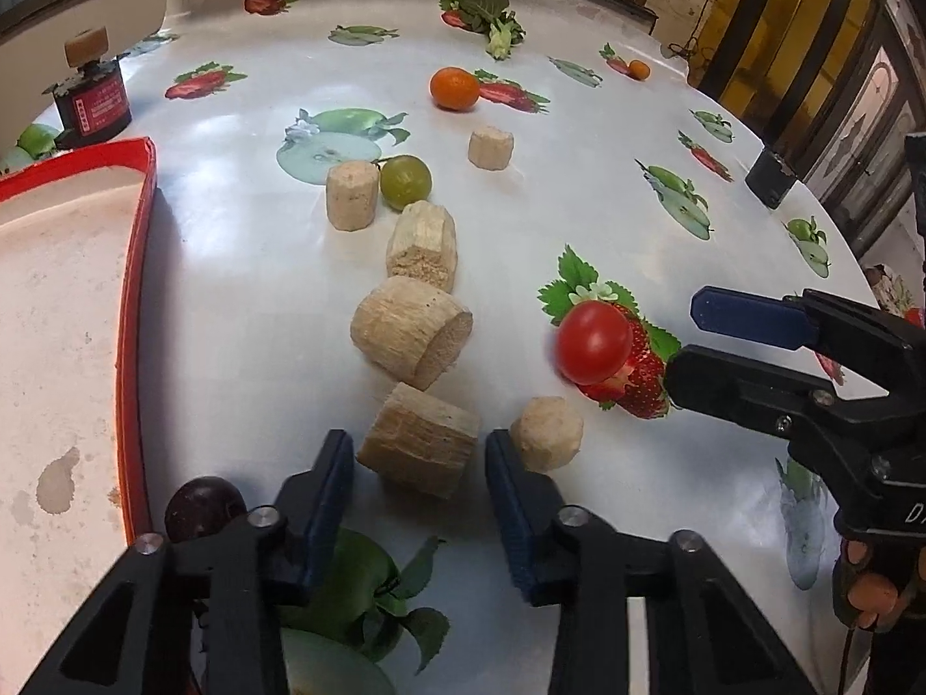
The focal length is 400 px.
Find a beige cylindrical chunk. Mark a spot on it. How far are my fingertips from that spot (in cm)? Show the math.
Where the fingertips would meet: pixel (416, 442), depth ≈ 13.1 cm
Beige cylindrical chunk: pixel (406, 326), depth ≈ 12.2 cm
Forward = object depth - fingertip depth = 12.2 - 13.1 = -0.9 cm
Right of the fingertips ≈ -0.3 cm
Down from the fingertips ≈ -3.8 cm
Distance = √(forward² + right² + down²) = √((-0.9)² + (-0.3)² + (-3.8)²) = 3.9 cm
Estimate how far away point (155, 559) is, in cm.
5.8
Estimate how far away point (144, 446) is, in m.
0.115
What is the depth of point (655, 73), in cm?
49.8
